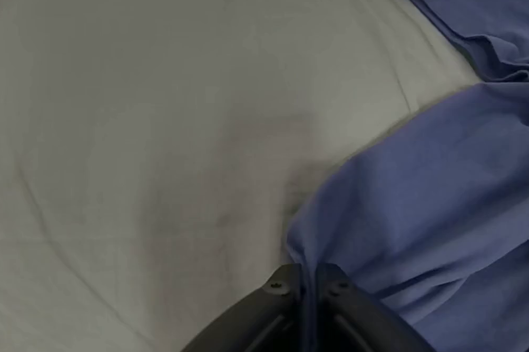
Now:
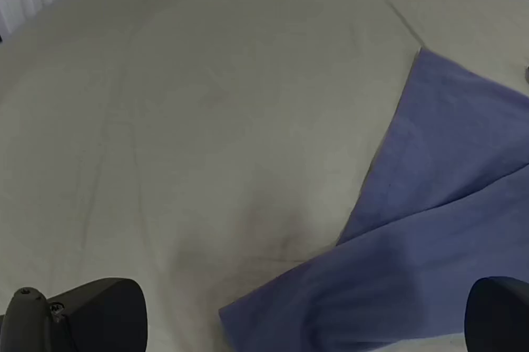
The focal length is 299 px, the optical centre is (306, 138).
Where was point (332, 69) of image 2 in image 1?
[169, 67]
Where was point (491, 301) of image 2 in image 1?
on the gripper
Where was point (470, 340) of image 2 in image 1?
on the gripper
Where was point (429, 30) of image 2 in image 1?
out of view
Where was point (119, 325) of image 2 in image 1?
on the gripper
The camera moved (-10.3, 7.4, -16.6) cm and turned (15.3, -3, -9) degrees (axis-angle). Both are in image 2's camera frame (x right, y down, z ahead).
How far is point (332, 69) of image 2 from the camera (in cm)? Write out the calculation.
In image 1: (169, 67)
Lens distortion: too large to triangulate
Depth by eye ~ 35.1 cm
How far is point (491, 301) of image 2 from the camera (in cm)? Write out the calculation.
In image 1: it moves with the camera, so can't triangulate
Depth by eye ~ 6.8 cm
